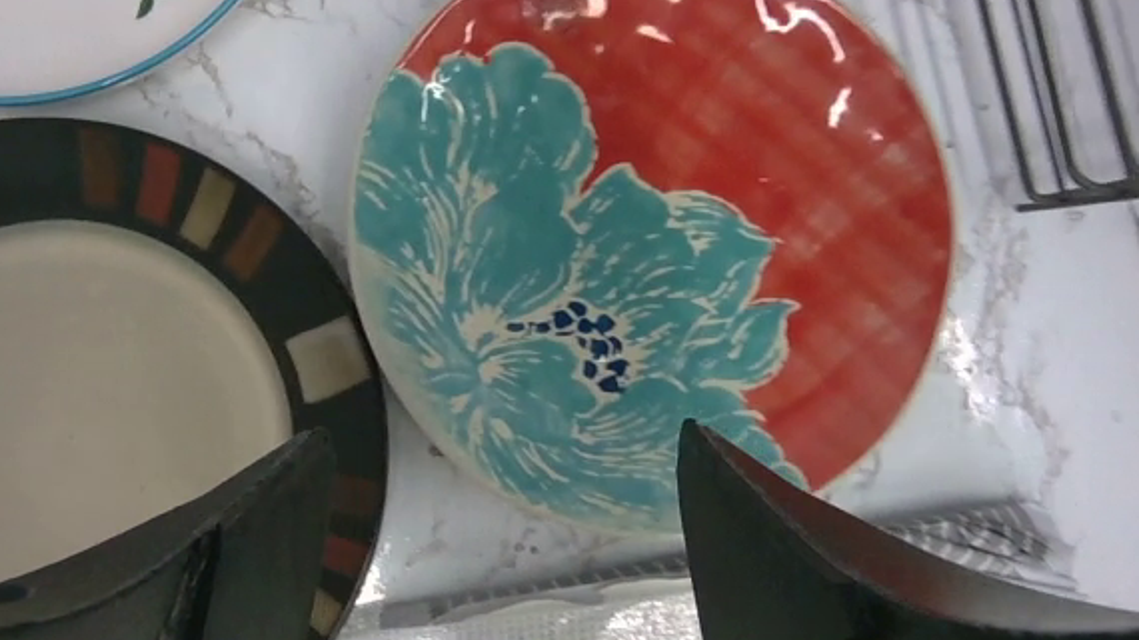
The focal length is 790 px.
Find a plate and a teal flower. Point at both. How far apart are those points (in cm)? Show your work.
Plate: pixel (652, 205), depth ≈ 28.9 cm
Teal flower: pixel (554, 321), depth ≈ 28.1 cm
Difference in the image plane ≈ 5.7 cm
Depth difference = 28.9 - 28.1 = 0.8 cm
Straight-line distance = √(difference in the image plane² + depth difference²) = √(5.7² + 0.8²) = 5.8 cm
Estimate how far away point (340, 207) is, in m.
0.290
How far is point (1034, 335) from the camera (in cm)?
31.1
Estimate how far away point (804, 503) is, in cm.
10.4
